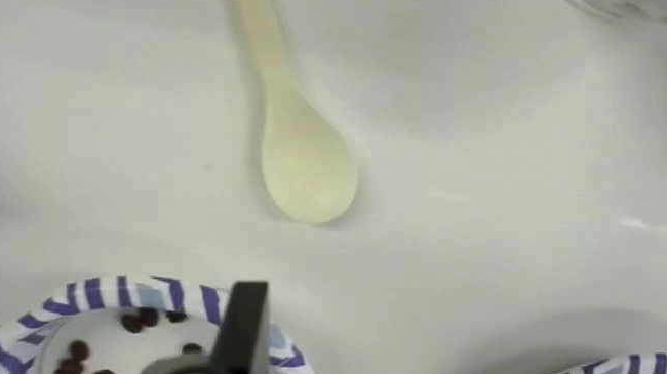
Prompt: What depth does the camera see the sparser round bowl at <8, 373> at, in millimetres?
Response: 304 millimetres

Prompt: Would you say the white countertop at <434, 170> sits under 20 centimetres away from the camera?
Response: no

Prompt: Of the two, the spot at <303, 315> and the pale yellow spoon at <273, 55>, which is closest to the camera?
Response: the pale yellow spoon at <273, 55>

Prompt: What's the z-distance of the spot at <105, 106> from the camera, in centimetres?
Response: 28.4 centimetres

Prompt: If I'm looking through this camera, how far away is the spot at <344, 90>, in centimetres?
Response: 28.9 centimetres

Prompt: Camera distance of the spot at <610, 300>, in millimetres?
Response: 342 millimetres

